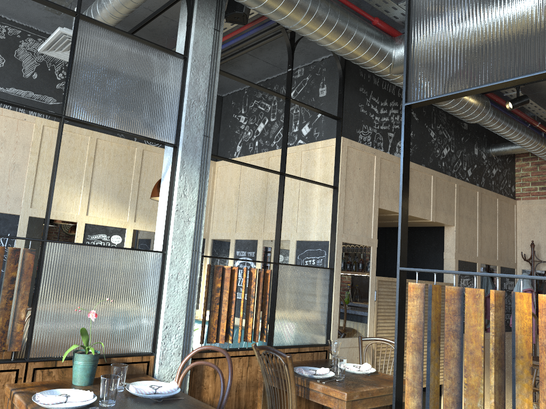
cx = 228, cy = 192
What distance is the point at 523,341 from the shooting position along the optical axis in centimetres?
147

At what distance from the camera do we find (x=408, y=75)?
1.94 metres

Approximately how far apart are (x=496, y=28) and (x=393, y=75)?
1895mm

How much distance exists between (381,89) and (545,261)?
124 inches

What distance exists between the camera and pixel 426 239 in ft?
20.8

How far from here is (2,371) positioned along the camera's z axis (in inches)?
88.5

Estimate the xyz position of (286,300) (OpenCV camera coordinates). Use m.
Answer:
(0.43, 0.80, 3.48)

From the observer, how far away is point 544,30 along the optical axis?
156 centimetres

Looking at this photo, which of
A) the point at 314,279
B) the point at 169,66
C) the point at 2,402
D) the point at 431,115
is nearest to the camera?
the point at 2,402

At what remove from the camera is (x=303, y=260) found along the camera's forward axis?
4.06 meters

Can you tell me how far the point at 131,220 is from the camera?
4637 mm

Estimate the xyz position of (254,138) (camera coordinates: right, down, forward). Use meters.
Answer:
(0.27, -0.56, 4.91)

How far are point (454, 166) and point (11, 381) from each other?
15.4 ft

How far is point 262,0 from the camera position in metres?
2.72

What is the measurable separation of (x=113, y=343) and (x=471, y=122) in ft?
12.3

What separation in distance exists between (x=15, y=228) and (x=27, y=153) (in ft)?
2.17

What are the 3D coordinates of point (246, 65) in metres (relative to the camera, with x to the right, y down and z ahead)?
(0.18, -1.25, 4.60)

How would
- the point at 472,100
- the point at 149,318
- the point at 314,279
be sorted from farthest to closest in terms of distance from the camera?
the point at 472,100, the point at 314,279, the point at 149,318

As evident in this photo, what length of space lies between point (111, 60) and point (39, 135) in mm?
1734

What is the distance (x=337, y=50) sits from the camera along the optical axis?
3.22 metres

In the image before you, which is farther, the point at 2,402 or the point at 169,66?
the point at 169,66

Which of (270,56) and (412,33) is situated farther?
(270,56)
